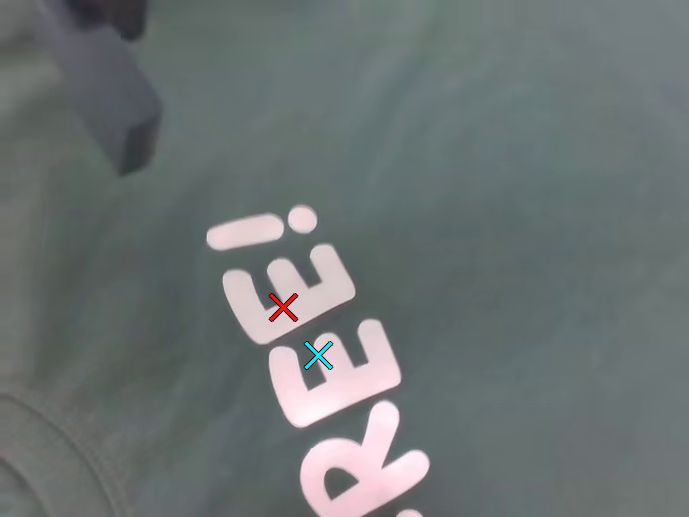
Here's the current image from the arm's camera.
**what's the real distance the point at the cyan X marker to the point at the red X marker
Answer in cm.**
2.7 cm

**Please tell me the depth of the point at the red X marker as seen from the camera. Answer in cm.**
28.9 cm

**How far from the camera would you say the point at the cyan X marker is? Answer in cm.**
28.2 cm

